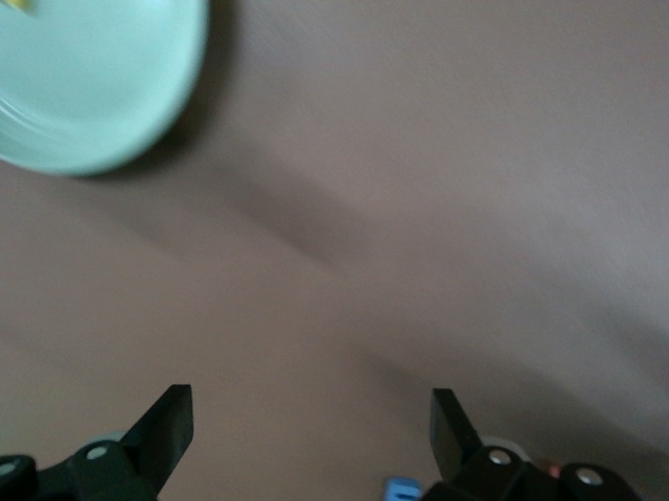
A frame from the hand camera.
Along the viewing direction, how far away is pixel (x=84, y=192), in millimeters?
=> 271mm, roughly.
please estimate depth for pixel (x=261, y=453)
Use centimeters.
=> That's 32.3cm.
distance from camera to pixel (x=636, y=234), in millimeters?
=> Close to 239mm.
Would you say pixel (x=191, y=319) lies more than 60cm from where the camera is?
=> no
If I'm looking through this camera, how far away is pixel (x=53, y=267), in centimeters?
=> I'd say 29.3cm.
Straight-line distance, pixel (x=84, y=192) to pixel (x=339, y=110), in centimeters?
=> Around 18.1cm.
